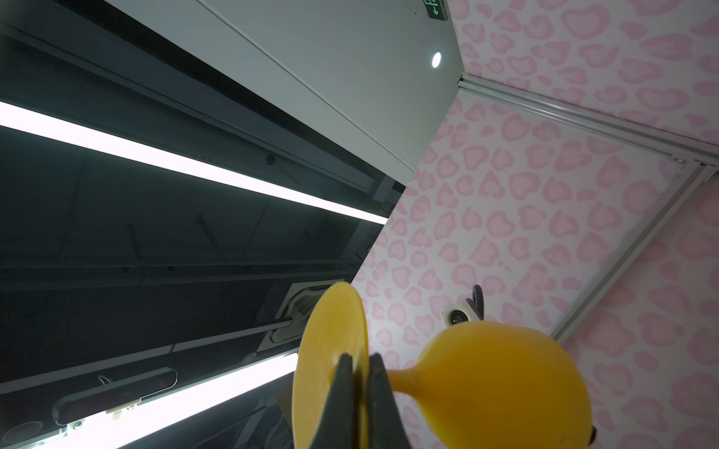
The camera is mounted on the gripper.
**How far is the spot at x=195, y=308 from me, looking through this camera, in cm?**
238.6 cm

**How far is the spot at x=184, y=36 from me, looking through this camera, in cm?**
113.6 cm

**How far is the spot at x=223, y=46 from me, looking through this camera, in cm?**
124.4 cm

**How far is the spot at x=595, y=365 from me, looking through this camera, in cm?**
57.1 cm

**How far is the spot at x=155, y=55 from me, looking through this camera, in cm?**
144.2 cm

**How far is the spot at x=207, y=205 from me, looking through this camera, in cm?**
228.6 cm

